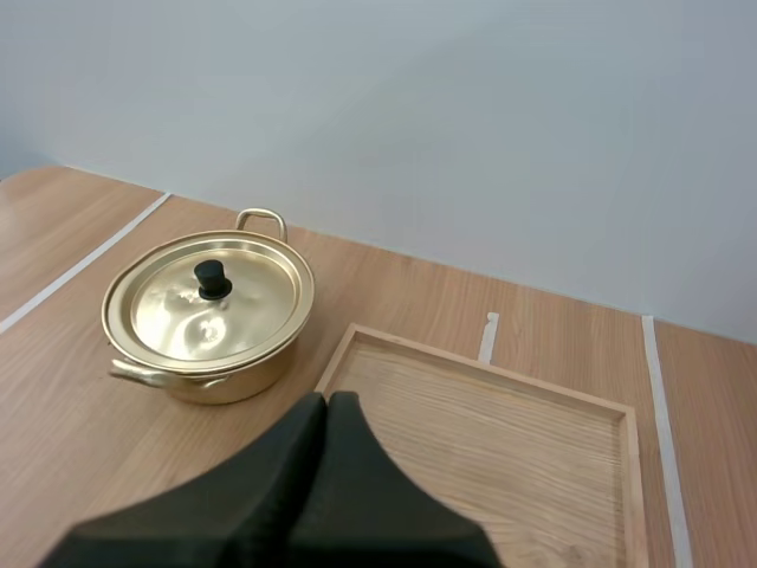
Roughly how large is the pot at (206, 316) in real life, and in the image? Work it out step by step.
Physical size ≈ 15.8 cm
Edges: (124, 355), (312, 275)
Size in the image = √((312 - 124)² + (355 - 275)²) = 204 px
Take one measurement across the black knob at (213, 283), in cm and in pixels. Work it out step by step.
Physical size ≈ 3.2 cm
Edges: (209, 261), (217, 299)
Size in the image = √((217 - 209)² + (299 - 261)²) = 39 px
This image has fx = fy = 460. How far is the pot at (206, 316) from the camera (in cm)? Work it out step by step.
Depth = focal length · physical size / size in the image = 460 · 15.8 / 204 = 35.6 cm
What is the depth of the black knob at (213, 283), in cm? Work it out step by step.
Depth = focal length · physical size / size in the image = 460 · 3.2 / 39 = 37.7 cm
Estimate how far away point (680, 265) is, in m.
0.448
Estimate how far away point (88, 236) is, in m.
0.537
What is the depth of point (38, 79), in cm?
55.6
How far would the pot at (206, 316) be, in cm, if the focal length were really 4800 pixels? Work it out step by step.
Depth = focal length · physical size / size in the image = 4800 · 15.8 / 204 = 371.8 cm
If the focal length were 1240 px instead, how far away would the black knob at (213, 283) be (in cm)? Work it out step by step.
Depth = focal length · physical size / size in the image = 1240 · 3.2 / 39 = 101.7 cm
